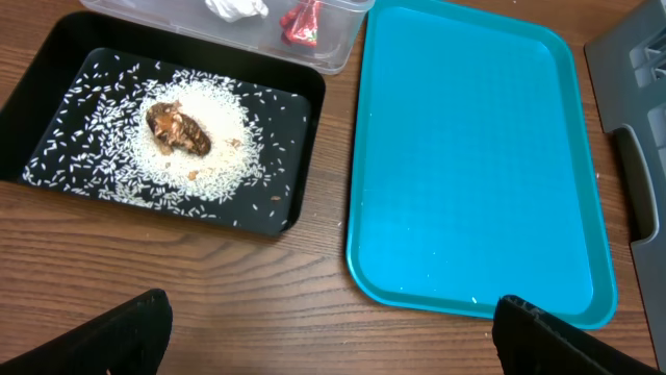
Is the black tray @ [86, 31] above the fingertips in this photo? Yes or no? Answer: Yes.
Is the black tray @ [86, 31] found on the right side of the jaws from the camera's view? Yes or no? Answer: No.
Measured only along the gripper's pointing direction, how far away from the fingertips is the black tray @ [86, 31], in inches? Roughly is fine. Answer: 12in.
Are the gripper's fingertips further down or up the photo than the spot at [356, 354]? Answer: Up.
